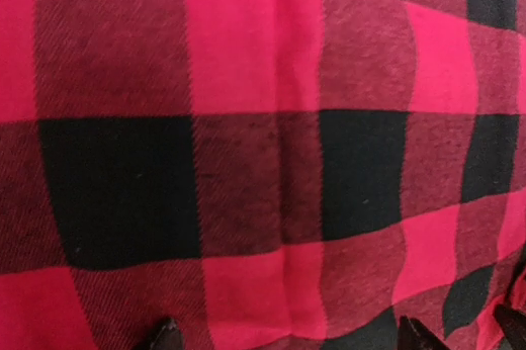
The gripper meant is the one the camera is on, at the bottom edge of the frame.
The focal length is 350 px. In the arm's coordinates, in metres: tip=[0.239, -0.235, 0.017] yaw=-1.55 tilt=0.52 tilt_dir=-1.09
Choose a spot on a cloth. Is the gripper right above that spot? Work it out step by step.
Cloth: at (282, 139)
Spot straight below the gripper: (270, 311)
Gap right in the image ≈ 0.004 m
Gap up in the image ≈ 0.057 m
Image right, in the arm's axes = (cos(yaw), sin(yaw)) = (cos(-1.55), sin(-1.55)) = (0.021, -1.000)
Image up, in the arm's axes = (-sin(yaw), cos(yaw)) = (1.000, 0.021)
Move = gap right × image right + gap up × image up = 0.004 × (0.021, -1.000) + 0.057 × (1.000, 0.021) = (0.057, -0.003) m
Target = tip + move = (0.239, -0.235) + (0.057, -0.003) = (0.296, -0.238) m
Distance to move = √(0.057² + (-0.003)²) = 0.057 m
Lined up (within 0.02 m)? 0.057 ≥ 0.02, so no
